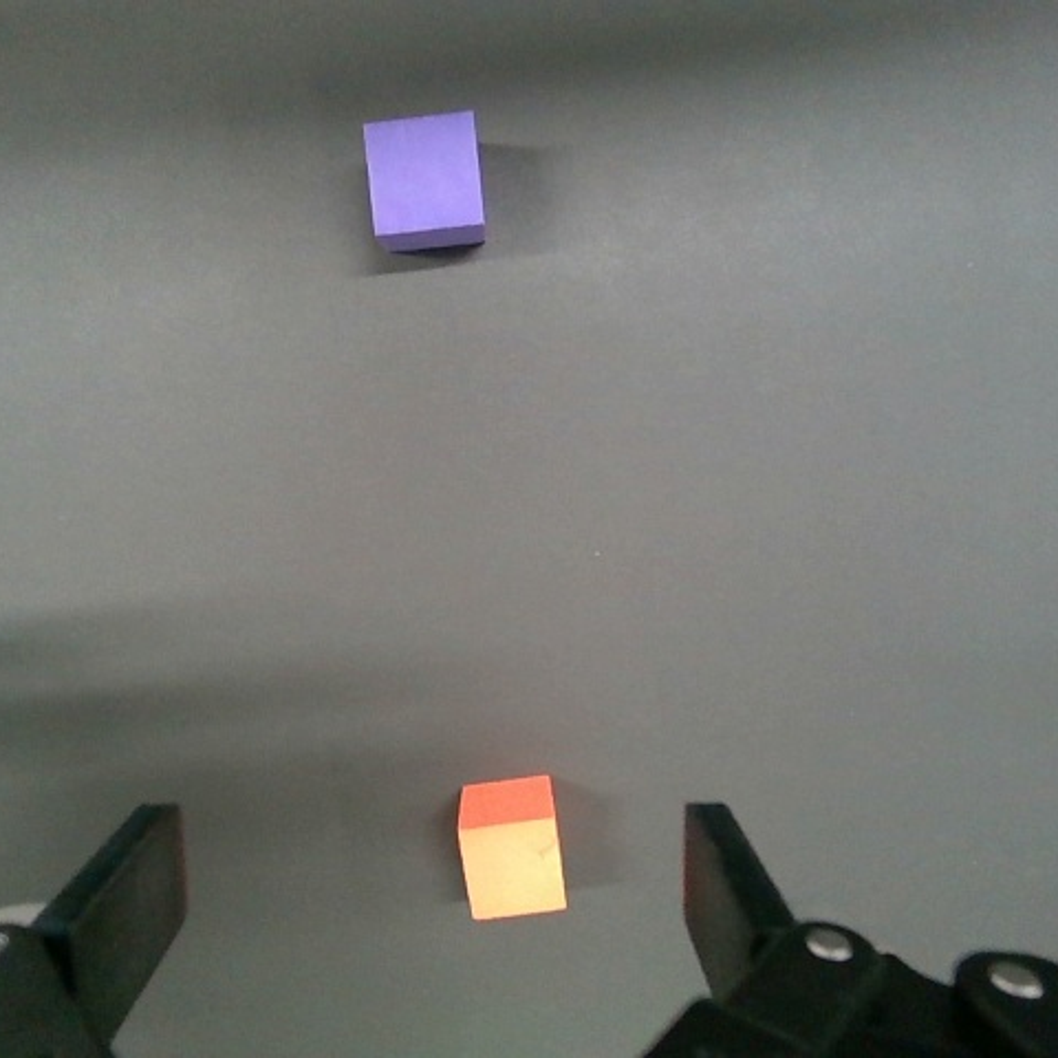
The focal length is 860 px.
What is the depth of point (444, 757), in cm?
58.3
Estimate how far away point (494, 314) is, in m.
0.54
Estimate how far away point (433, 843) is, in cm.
59.4
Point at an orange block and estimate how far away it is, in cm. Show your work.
Position in the image: (510, 847)
Opposite edges: (500, 780), (519, 915)
Size in the image = √((519 − 500)² + (915 − 780)²) = 136 px
Actual size ≈ 8.5 cm
Distance = focal length × actual size / size in the image = 860 × 8.5 / 136 = 53.8 cm
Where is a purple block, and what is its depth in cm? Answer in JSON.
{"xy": [424, 177], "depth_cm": 47.6}
